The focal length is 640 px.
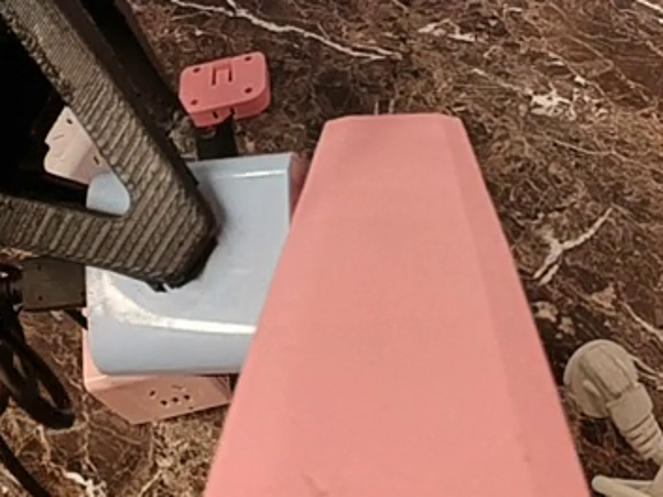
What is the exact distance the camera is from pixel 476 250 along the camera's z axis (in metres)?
0.08

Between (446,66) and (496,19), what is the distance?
6.9 centimetres

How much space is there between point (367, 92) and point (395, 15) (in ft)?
0.30

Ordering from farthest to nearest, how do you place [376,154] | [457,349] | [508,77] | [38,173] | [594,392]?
[508,77]
[594,392]
[38,173]
[376,154]
[457,349]

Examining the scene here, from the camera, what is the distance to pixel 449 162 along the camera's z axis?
0.11 m

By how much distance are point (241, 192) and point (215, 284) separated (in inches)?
0.70

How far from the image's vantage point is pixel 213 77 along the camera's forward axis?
0.45 metres

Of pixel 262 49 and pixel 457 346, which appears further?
pixel 262 49

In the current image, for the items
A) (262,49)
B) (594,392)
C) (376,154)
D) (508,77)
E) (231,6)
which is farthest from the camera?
(231,6)

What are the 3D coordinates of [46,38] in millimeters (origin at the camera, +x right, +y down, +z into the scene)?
(-51, -37, 102)

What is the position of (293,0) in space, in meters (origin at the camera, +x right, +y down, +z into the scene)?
(-0.034, -0.209, 0.518)

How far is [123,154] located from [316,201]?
0.04 metres

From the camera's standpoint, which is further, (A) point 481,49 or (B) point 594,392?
(A) point 481,49

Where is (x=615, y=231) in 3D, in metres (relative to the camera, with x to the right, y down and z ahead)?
(0.166, -0.010, 0.353)

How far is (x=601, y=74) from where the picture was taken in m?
0.42

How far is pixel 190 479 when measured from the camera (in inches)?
12.36

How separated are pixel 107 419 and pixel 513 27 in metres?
0.40

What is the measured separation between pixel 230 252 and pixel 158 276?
0.01 meters

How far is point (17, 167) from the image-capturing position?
0.14 m

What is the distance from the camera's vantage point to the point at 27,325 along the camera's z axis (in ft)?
1.26

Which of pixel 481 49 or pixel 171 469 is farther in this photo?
pixel 481 49

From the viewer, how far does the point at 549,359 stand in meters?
0.32

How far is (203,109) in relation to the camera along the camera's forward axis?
0.44 m
